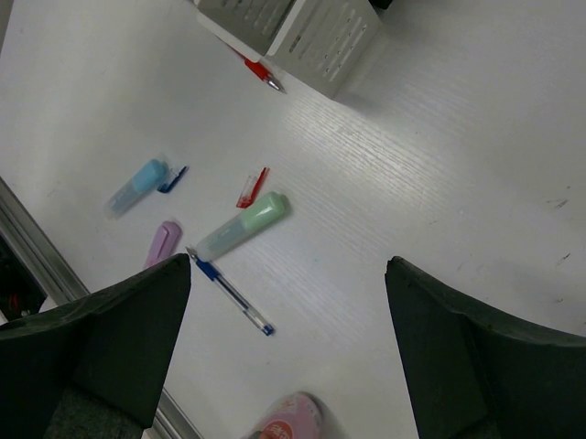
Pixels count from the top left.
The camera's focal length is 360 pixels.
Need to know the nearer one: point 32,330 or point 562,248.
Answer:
point 32,330
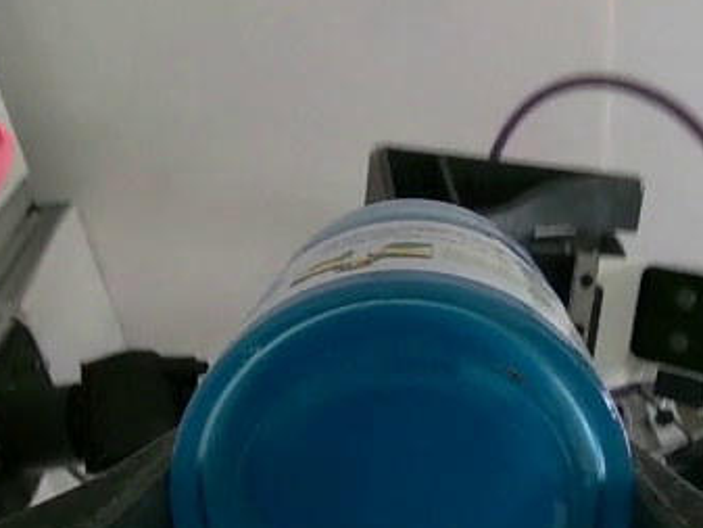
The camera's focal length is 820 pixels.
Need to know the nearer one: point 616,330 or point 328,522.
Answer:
point 328,522
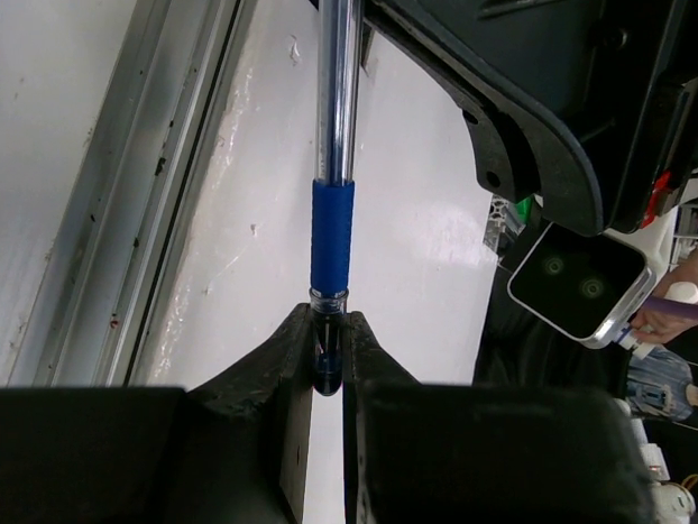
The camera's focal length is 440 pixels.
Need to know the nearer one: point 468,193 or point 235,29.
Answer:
point 235,29
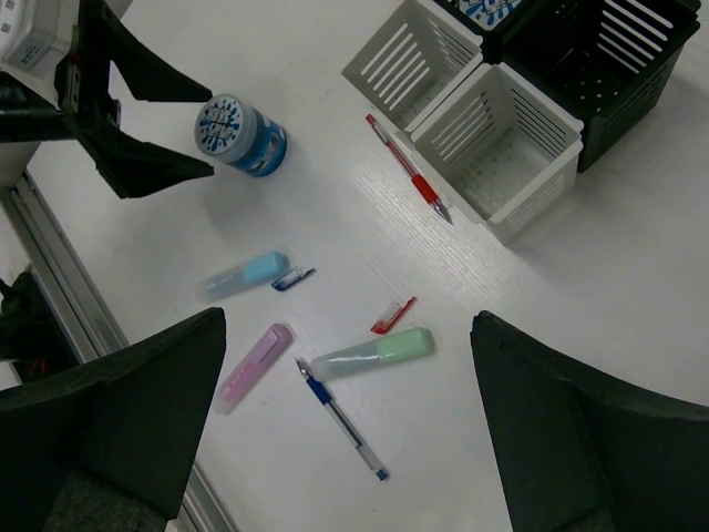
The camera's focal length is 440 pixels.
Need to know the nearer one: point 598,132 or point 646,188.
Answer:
point 598,132
